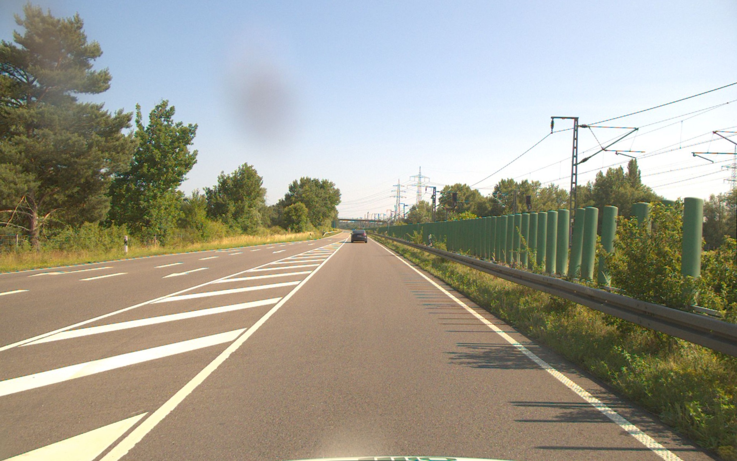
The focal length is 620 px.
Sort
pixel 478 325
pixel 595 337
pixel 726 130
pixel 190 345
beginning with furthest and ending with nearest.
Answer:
pixel 726 130 > pixel 478 325 > pixel 595 337 > pixel 190 345

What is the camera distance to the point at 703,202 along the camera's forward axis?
724 centimetres

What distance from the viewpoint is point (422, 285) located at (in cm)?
1718

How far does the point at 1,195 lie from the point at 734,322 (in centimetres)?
2875

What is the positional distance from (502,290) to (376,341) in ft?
20.6

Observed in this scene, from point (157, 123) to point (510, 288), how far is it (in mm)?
32454

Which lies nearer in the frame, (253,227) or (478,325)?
(478,325)

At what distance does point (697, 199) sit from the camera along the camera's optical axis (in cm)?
725

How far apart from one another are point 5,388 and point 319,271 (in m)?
16.5

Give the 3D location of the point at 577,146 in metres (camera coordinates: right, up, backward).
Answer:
(12.10, 4.58, -36.94)

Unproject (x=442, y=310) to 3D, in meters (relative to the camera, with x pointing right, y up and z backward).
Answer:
(1.31, -1.54, -12.03)

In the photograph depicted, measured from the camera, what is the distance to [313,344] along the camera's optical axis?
831cm

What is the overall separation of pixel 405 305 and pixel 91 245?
24.5 m

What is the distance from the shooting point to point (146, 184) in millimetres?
39110

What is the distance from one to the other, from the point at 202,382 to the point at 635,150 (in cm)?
3579

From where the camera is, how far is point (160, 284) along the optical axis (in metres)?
16.6

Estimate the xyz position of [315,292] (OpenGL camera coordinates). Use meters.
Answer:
(-1.42, -1.51, -14.93)

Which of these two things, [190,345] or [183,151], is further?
[183,151]

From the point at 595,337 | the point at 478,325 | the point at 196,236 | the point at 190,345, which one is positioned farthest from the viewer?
the point at 196,236

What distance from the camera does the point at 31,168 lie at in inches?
1188

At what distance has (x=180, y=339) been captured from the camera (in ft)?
28.1

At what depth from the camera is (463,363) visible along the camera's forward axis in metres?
7.16

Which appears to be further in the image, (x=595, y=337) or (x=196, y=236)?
(x=196, y=236)
